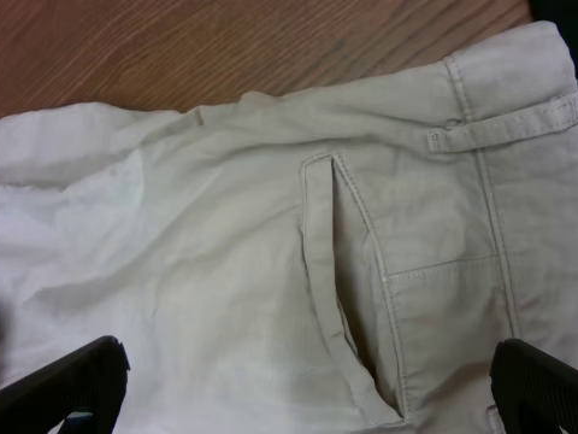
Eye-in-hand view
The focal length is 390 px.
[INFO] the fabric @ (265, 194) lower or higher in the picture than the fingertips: higher
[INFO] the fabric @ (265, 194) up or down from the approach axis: down
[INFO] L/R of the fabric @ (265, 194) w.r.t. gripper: left
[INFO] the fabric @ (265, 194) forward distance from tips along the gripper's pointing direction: 166 mm
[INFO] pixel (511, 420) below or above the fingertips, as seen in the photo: below
